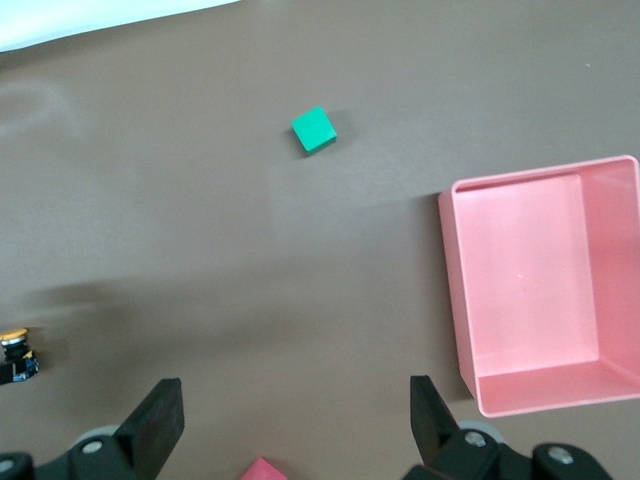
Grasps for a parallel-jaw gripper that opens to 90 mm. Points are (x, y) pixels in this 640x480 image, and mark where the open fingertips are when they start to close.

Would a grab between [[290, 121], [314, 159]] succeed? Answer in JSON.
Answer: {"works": true}

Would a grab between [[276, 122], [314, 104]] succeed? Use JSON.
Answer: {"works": false, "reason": "slips"}

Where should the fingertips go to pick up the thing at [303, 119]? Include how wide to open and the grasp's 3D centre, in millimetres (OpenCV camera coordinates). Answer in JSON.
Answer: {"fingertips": [[294, 145], [334, 121]], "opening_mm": 70, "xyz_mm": [-12, -162, 579]}

